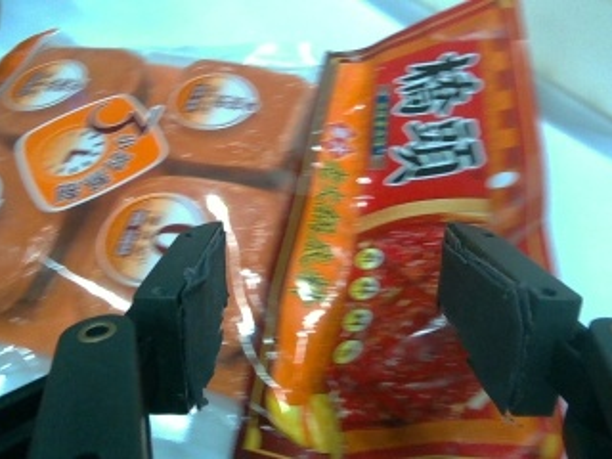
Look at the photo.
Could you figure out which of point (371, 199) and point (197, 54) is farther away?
point (197, 54)

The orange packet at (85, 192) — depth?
approx. 15.1 cm

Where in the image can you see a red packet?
(410, 238)

